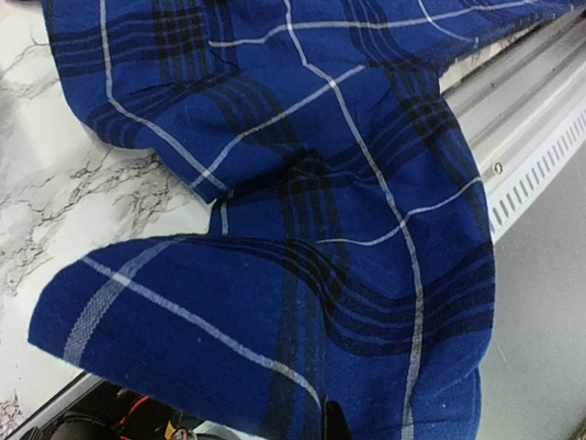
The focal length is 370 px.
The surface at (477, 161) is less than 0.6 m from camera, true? Yes
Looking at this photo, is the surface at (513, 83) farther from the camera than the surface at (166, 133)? Yes
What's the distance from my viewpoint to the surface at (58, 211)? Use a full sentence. The surface at (58, 211) is at a depth of 0.220 m.
